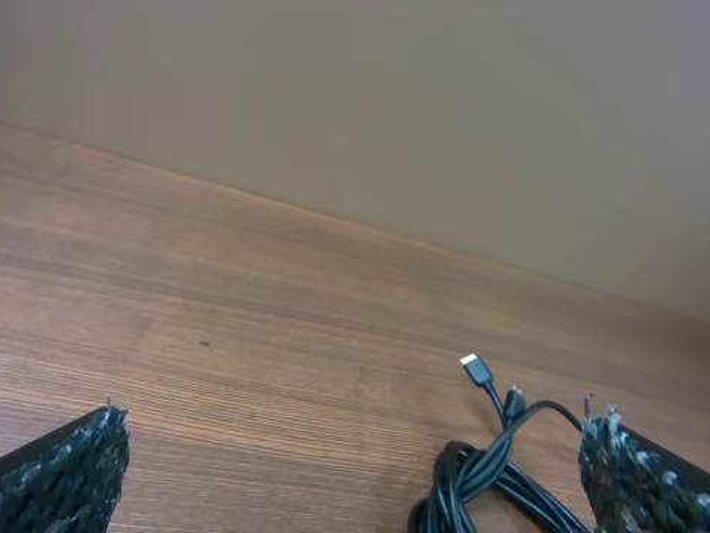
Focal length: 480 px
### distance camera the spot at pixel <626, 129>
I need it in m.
0.60 m

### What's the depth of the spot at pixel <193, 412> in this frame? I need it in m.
0.30 m

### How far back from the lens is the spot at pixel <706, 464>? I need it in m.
0.43 m

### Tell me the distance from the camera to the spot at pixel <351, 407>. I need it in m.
0.35 m

